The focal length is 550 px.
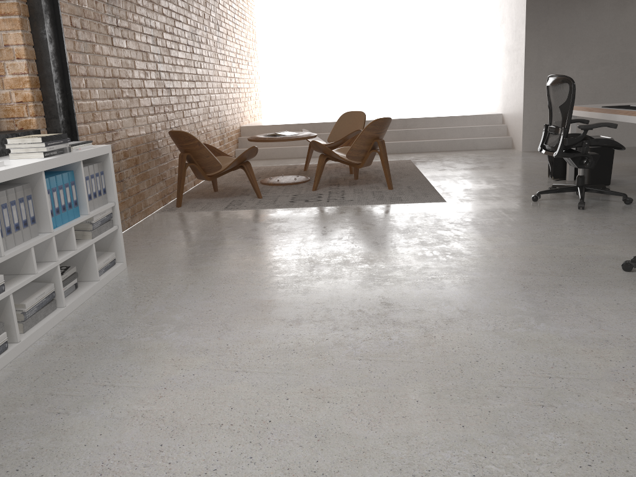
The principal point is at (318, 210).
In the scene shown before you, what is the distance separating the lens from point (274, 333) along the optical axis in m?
2.49

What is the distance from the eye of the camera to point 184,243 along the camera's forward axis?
13.4 ft

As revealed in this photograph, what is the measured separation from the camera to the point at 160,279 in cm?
331

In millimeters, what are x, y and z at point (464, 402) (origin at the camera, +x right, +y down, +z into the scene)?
(498, 655, 1874)

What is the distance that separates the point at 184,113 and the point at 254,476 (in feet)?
17.2

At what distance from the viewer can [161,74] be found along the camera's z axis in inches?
220

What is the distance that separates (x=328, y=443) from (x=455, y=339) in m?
0.86

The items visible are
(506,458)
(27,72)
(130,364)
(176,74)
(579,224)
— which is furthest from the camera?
(176,74)

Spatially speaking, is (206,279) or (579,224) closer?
(206,279)

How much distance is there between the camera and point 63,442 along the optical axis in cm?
177

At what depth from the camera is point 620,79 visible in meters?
7.92

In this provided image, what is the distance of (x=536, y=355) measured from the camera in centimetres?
217

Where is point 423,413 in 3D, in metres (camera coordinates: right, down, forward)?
(0.35, 0.67, 1.83)

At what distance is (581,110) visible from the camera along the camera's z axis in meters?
5.32

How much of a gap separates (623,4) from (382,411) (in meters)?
7.97

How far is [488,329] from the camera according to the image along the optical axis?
2415mm

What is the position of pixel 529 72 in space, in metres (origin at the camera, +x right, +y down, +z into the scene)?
(3.06, -2.00, 7.97)

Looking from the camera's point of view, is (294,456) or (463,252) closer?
(294,456)

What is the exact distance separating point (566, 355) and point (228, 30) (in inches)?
313

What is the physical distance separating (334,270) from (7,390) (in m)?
1.79

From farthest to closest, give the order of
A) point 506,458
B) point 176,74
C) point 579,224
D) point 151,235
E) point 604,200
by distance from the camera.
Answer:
point 176,74 > point 604,200 > point 151,235 > point 579,224 > point 506,458

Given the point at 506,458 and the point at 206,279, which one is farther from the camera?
the point at 206,279

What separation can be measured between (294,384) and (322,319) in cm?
59
